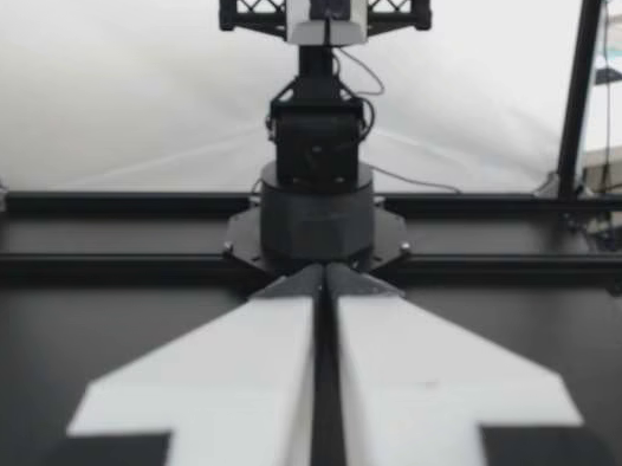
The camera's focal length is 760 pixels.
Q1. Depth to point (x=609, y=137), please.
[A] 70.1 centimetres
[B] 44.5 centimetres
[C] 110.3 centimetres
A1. C

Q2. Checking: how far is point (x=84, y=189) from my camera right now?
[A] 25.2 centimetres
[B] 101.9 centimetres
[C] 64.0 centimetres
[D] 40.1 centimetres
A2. B

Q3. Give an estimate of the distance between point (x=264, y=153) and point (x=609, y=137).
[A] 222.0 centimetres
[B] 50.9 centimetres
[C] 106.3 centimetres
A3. B

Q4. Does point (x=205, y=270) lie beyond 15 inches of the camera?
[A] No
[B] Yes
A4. B

